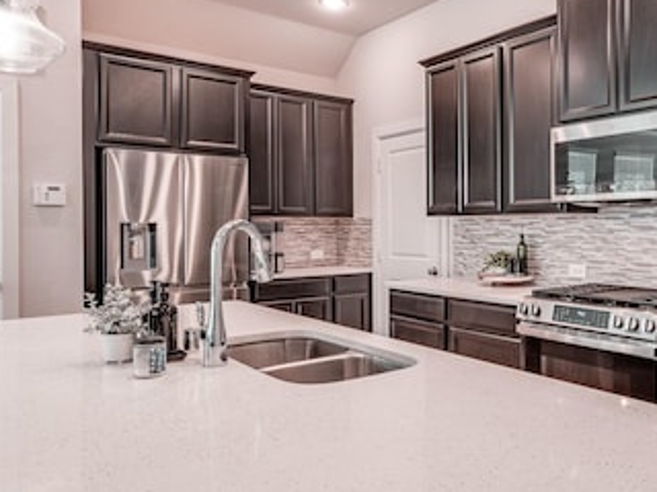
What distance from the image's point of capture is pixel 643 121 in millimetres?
2524

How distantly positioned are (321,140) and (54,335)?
3.32 meters

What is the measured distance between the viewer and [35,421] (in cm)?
142

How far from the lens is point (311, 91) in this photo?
5576 millimetres

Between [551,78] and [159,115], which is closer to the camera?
[551,78]

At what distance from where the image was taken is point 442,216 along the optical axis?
13.9 feet

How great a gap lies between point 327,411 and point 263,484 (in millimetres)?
362

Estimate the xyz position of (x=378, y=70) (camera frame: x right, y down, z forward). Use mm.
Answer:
(472, -1579, 5156)

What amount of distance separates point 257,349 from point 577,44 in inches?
87.4

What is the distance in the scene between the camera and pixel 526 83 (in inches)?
129

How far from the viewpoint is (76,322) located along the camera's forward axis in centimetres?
267

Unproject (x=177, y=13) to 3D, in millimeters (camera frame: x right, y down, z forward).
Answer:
(-1111, -1805, 4725)

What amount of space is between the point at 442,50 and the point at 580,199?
206cm

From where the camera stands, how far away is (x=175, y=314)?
194 centimetres

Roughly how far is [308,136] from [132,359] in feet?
11.9

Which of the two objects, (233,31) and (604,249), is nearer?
(604,249)

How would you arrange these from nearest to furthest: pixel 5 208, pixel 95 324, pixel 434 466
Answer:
pixel 434 466 → pixel 95 324 → pixel 5 208

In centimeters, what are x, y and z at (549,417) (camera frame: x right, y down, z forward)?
(48, 37, 121)

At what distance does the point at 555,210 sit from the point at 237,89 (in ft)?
8.99

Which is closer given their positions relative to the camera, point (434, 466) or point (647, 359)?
point (434, 466)

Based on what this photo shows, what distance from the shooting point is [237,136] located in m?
4.75

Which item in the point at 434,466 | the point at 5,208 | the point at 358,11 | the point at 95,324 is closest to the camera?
the point at 434,466

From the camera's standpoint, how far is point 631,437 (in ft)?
3.49
